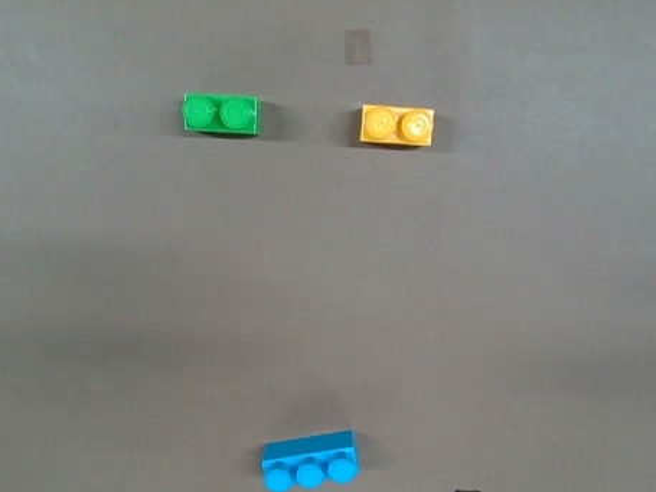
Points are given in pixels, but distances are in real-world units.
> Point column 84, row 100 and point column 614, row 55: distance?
Around 490 mm.
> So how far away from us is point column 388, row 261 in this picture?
Around 551 mm.
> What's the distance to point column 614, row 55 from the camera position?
Around 525 mm.
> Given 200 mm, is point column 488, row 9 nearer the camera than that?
No.
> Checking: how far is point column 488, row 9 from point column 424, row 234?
Around 209 mm.
